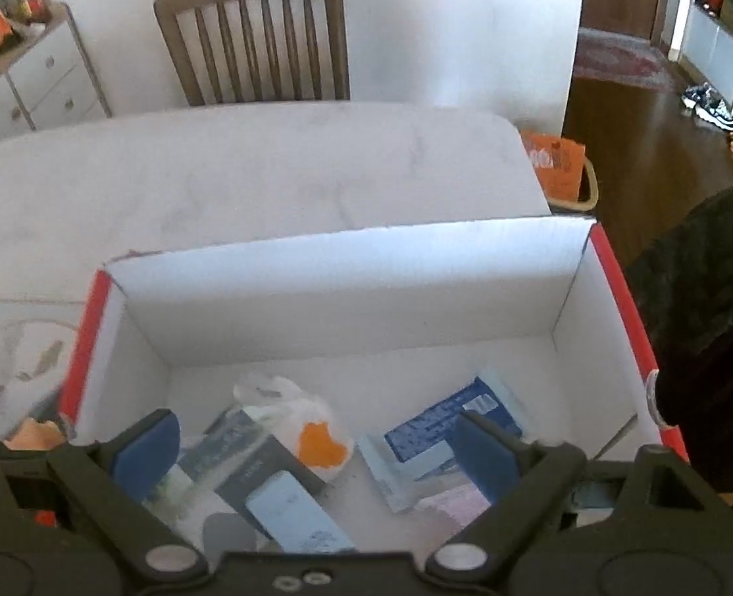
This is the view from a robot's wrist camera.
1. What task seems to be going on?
Picking or placing items in a box
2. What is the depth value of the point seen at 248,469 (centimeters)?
23.4 centimetres.
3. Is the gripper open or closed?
It is open.
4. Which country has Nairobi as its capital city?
Nairobi is the capital city of Kenya.
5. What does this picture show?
A dark gripper is held over an open white box with red edges, which holds a few small packaged items, with a pale table and a wooden chair behind it.
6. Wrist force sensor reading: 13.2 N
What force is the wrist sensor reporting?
The wrist sensor is reporting a force of 13.2 N.
